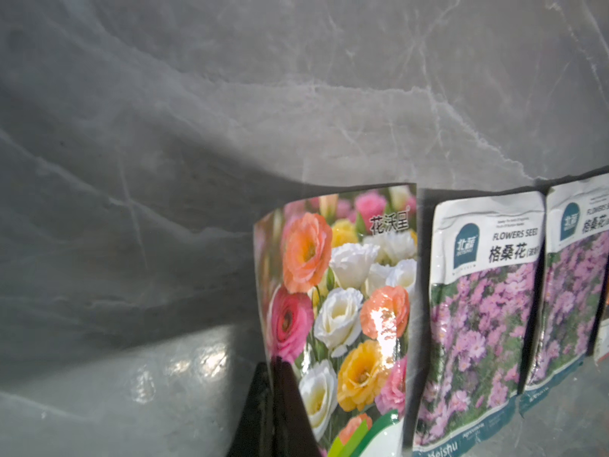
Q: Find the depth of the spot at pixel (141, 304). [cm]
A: 9.2 cm.
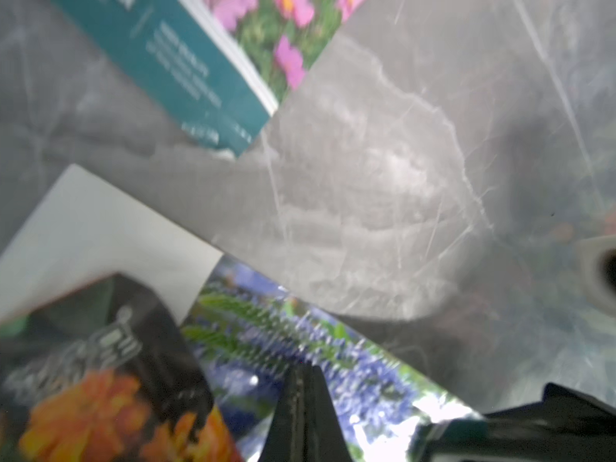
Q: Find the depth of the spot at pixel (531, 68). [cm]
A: 15.4 cm.
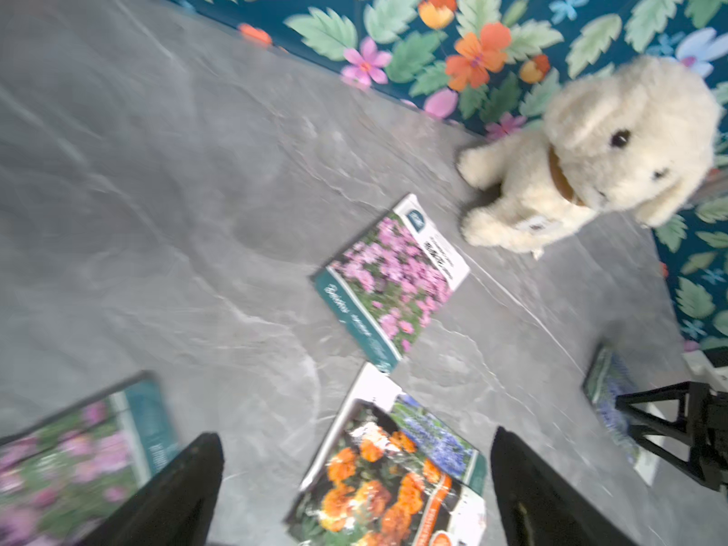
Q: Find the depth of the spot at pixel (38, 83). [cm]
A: 23.9 cm.
